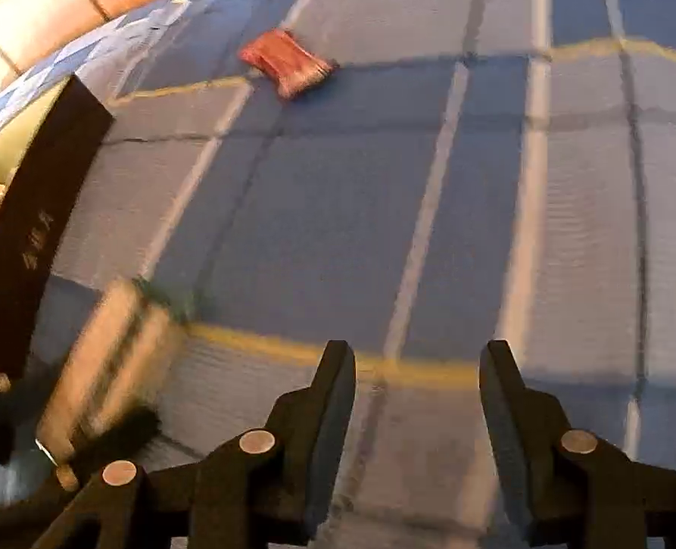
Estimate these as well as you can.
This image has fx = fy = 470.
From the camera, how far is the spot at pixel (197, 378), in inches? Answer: Around 7.0 inches.
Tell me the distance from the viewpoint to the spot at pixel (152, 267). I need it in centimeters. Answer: The spot at pixel (152, 267) sits about 22.1 centimeters away.
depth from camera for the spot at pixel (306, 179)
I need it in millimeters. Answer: It's 209 millimeters away.
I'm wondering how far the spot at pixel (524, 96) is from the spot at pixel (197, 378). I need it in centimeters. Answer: ~18.2 centimeters
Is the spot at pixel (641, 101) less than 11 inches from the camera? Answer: yes
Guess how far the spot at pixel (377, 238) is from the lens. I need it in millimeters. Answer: Approximately 177 millimeters.
